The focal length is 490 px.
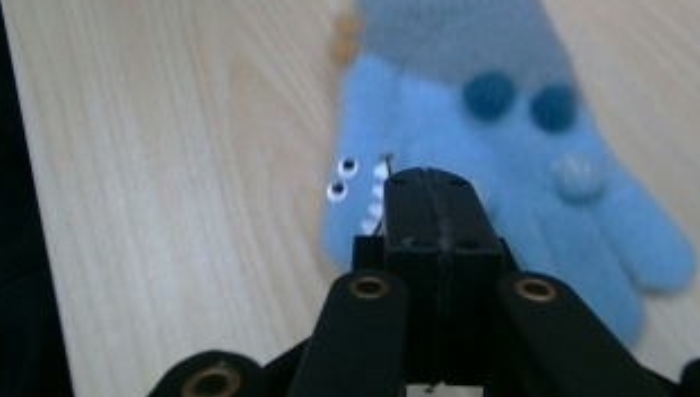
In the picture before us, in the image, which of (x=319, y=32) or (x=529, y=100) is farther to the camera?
(x=319, y=32)

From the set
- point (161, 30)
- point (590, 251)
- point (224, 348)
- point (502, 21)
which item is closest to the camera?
point (590, 251)

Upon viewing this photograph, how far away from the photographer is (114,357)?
13.0 centimetres

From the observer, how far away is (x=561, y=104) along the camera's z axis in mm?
138

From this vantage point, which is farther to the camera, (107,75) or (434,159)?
(107,75)

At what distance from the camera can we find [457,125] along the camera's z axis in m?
0.129

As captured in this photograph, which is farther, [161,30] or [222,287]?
[161,30]

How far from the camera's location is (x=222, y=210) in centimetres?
14.1

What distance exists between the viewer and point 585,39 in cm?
15.0

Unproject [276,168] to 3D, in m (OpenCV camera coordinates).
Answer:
(-0.021, -0.009, 0.144)

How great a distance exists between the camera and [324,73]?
6.11 inches

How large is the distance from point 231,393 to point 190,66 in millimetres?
132

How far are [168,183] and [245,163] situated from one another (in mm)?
23

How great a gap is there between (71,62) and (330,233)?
0.115 metres

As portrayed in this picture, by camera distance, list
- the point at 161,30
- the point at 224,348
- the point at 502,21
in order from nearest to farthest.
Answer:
the point at 224,348 → the point at 502,21 → the point at 161,30

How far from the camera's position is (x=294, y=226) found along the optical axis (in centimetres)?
13.7

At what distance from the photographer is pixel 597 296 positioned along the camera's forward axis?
100mm

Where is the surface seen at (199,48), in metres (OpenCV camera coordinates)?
(-0.050, -0.051, 0.165)

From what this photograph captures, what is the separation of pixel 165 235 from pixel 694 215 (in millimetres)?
144

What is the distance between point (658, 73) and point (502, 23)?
0.050m

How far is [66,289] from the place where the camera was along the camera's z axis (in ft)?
0.453

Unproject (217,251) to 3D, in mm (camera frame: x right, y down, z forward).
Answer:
(-36, 14, 137)

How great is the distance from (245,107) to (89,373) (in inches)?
3.29
